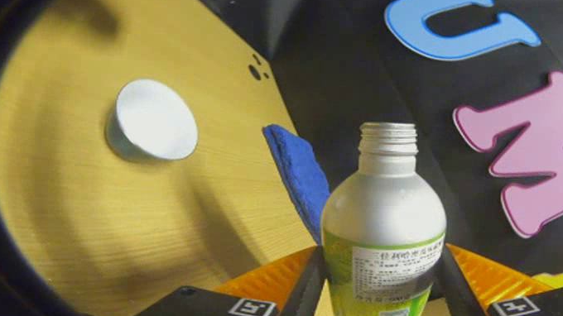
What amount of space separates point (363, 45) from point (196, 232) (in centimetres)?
55.2

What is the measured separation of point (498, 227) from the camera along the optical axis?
32.8 centimetres

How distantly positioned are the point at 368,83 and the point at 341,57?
0.114 m

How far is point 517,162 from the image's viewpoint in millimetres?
314

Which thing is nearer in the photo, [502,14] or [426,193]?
[426,193]

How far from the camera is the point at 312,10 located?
53.3 centimetres

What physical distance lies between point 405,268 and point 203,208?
0.628ft

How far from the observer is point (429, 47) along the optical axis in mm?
423

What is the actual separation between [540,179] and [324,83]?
543 millimetres

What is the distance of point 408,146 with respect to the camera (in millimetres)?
104

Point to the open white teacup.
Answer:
(151,121)

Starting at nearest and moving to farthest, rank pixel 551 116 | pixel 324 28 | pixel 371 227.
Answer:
pixel 371 227, pixel 551 116, pixel 324 28

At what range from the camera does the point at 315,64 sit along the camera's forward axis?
59.1 centimetres

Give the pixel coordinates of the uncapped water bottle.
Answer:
[383, 229]

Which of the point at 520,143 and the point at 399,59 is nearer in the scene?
the point at 520,143

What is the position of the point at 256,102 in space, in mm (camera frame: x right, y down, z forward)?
(-59, -126, 501)

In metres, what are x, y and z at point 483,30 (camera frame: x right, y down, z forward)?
(0.406, -0.349, 0.347)

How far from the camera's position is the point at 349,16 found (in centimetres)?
52.3

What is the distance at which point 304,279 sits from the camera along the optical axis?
10.5 centimetres
